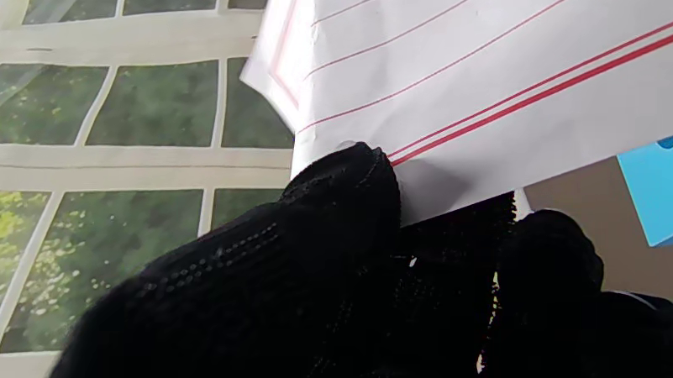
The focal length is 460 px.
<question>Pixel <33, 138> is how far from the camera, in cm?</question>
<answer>59.3 cm.</answer>
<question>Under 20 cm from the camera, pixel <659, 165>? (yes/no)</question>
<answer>No.</answer>
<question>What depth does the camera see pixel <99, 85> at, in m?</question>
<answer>0.662 m.</answer>
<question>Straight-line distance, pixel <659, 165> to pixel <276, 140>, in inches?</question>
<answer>18.4 in.</answer>
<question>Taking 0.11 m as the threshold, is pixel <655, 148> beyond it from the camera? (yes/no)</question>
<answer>Yes.</answer>
